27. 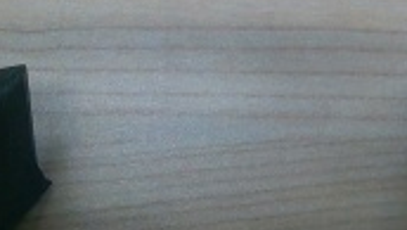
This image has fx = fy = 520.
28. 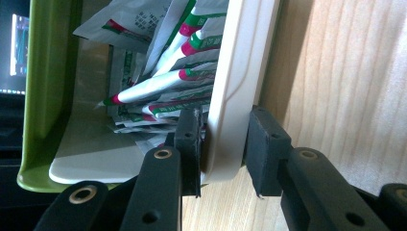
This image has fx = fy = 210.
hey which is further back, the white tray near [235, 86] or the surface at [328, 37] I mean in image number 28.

surface at [328, 37]

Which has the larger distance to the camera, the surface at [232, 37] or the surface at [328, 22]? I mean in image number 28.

surface at [328, 22]

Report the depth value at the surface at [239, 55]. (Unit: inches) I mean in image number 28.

3.3

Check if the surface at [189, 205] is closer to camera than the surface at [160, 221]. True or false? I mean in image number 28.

false

